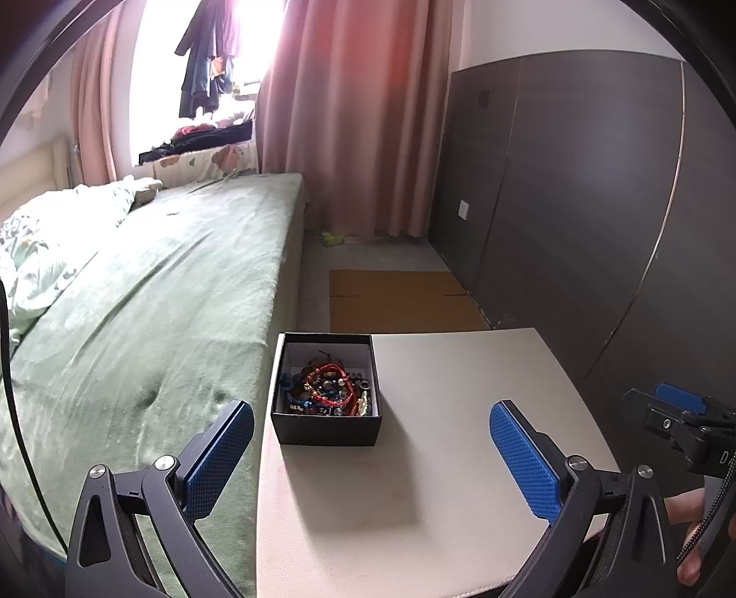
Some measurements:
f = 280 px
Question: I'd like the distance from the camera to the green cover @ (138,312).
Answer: ~401 millimeters

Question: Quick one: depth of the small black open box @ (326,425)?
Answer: ~244 millimeters

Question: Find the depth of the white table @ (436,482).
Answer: ~246 millimeters

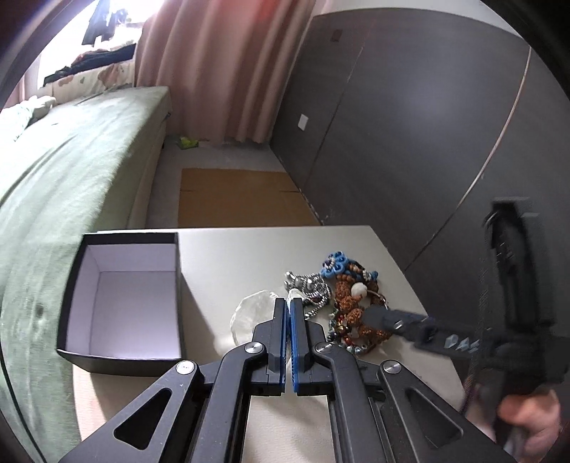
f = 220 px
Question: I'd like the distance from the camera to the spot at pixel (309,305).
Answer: ~232 millimeters

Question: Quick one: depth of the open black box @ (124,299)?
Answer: ~167 millimeters

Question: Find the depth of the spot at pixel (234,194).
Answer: ~1071 millimeters

